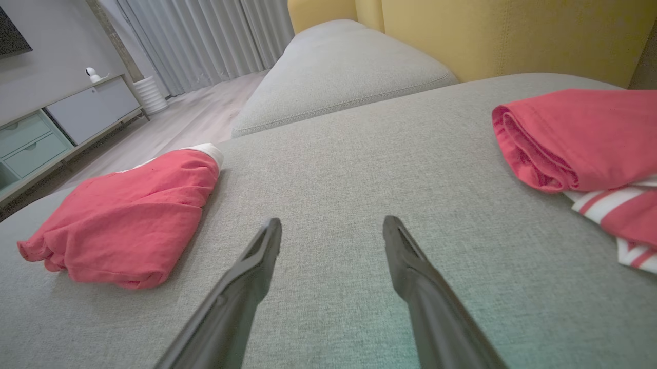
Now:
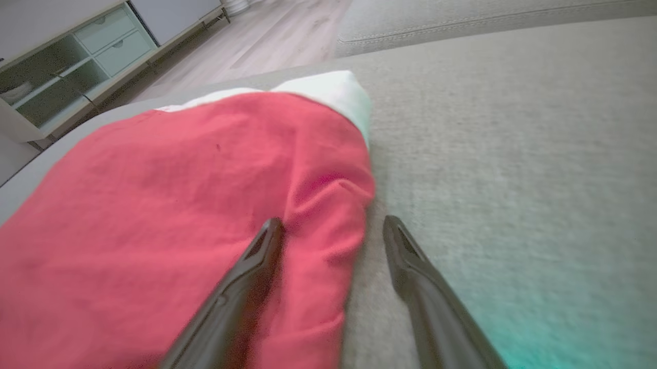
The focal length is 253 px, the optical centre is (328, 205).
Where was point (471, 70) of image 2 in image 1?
[276, 138]
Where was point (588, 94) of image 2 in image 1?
[308, 141]
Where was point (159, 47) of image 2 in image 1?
[76, 146]
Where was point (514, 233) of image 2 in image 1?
[264, 185]
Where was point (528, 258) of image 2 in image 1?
[265, 190]
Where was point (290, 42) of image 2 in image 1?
[208, 133]
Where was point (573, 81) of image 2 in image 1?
[307, 137]
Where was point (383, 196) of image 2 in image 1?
[226, 186]
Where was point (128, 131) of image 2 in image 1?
[103, 179]
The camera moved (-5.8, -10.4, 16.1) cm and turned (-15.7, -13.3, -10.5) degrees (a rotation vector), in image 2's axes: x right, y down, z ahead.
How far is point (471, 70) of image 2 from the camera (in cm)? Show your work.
Match in image 1: (276, 138)
Lens distortion: small
With the camera's turn undone = (276, 138) rotated by (15.7, 13.3, 10.5) degrees = (354, 54)
Disparity in x = 354 - 471 = -117 px
Pixels from centre = 354 - 328 = 26 px
Depth = (focal length * move right - pixels from centre * move ahead) / disparity = (253 * (-5.8) - 26 * 16.1) / (-117) = (-1467.4 - 418.6) / (-117) = -1886 / (-117) = 16.1 cm
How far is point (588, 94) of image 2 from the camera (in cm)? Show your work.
Match in image 1: (308, 141)
Lens distortion: too large to triangulate
Depth ≈ 11.4 cm
